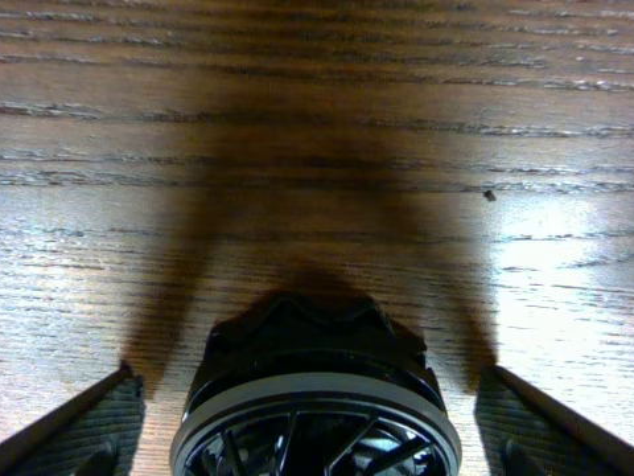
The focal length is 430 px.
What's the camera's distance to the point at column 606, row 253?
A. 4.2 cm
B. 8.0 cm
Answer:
B
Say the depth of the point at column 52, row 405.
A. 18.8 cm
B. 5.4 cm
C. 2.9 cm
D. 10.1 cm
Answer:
D
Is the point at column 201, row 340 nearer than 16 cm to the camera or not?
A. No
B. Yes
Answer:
B
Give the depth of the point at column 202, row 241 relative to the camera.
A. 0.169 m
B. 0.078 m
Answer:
B
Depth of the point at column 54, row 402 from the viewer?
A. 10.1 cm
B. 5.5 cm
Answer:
A
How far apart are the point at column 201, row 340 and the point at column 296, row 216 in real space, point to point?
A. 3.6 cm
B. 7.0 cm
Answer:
A
